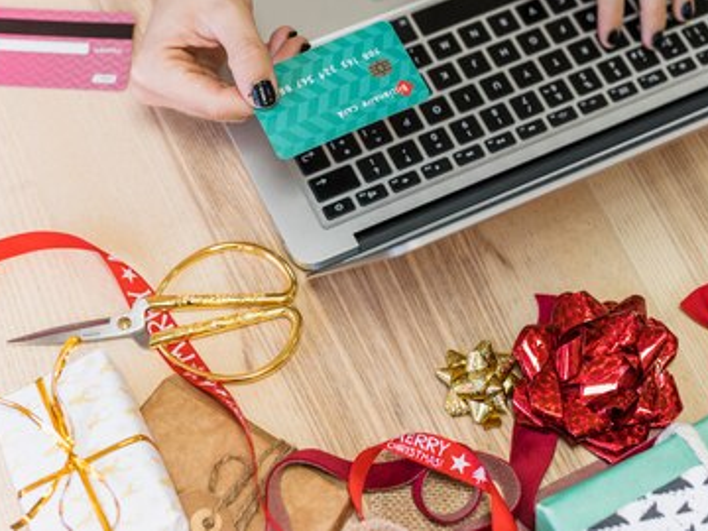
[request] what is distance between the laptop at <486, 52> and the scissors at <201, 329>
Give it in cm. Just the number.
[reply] 22.9
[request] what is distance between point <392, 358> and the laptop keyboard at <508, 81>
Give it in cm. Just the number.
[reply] 17.3
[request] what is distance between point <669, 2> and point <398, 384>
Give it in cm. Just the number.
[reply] 28.7
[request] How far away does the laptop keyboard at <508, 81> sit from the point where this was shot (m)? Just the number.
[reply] 1.071
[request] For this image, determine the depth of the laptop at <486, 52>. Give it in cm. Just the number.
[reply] 107.9
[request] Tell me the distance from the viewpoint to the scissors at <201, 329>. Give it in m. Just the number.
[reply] 1.017
